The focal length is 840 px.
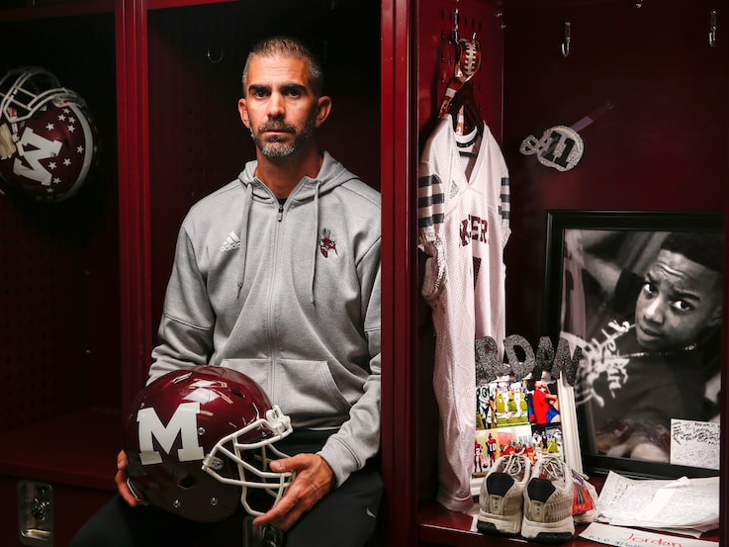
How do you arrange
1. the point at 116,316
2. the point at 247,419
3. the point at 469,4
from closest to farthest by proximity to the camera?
the point at 247,419 → the point at 469,4 → the point at 116,316

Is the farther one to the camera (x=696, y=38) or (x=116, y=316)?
(x=116, y=316)

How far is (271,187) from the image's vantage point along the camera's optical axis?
2.18 metres

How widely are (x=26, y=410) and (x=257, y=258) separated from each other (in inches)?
43.4

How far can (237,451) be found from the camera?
1718 millimetres

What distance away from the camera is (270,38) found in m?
2.10

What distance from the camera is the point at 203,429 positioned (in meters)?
1.72

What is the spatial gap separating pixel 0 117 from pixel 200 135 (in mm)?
603

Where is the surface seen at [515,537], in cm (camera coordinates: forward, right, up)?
(180, 32, -56)

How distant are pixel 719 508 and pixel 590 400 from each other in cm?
58

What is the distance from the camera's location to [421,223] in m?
1.89

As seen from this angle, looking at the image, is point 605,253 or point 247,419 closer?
point 247,419

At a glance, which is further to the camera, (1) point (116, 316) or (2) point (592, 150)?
(1) point (116, 316)

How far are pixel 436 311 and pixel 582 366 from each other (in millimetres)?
548

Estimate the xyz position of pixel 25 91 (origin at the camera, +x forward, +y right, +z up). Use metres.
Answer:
(2.41, -0.98, 0.52)

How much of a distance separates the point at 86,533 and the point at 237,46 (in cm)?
134

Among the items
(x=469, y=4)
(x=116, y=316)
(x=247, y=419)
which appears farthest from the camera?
(x=116, y=316)

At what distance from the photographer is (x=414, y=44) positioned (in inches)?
72.1

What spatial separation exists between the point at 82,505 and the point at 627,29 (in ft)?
6.22

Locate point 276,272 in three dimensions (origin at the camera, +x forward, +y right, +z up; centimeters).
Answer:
(207, -22, 0)

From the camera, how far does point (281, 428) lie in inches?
70.8

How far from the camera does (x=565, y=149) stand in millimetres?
2256

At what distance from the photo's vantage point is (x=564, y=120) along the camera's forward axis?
2.26m
